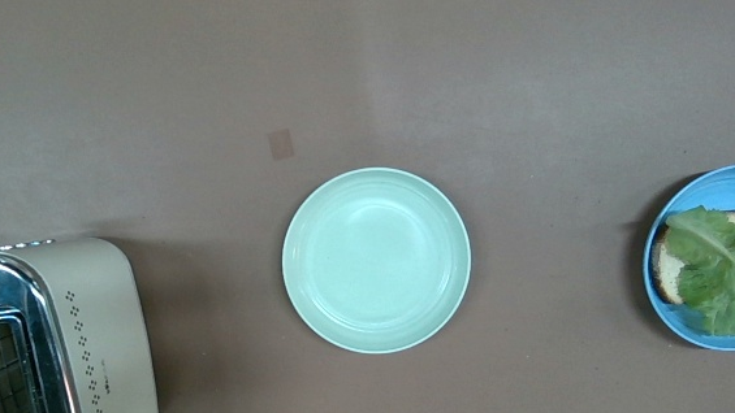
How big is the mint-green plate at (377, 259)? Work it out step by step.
Actual span: about 19.9 cm
Edges: (282, 260), (470, 260)
Span in the image = 470 - 282 = 188 px
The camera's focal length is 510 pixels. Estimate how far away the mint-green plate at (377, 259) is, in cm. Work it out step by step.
Distance from the camera = focal length * actual span / span in the image = 510 * 19.9 / 188 = 54.0 cm
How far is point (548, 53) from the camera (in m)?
0.526
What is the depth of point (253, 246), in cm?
55.9
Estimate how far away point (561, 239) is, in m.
0.550
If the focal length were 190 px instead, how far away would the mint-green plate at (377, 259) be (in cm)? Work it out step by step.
Distance from the camera = focal length * actual span / span in the image = 190 * 19.9 / 188 = 20.1 cm
